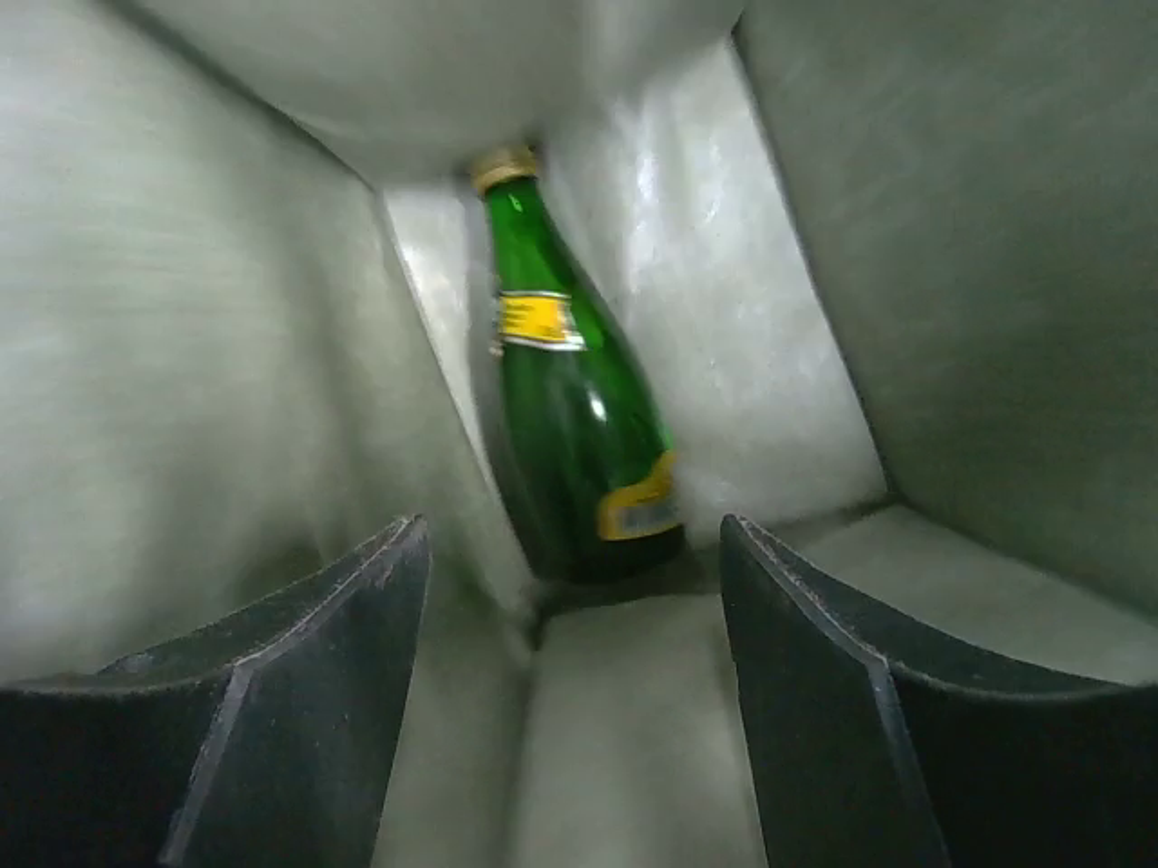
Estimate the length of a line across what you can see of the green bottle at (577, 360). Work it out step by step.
Real size ≈ 5.4 cm
Edge pixels: (500, 378), (626, 350)
Apparent size = sqrt((626 - 500)^2 + (378 - 350)^2) = 129 px
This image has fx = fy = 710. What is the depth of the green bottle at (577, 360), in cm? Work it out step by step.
Depth = focal length * real size / apparent size = 710 * 5.4 / 129 = 29.7 cm
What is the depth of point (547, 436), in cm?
29.0
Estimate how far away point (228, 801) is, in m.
0.066
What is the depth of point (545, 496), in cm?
29.5
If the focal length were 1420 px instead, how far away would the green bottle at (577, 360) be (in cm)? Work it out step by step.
Depth = focal length * real size / apparent size = 1420 * 5.4 / 129 = 59.4 cm
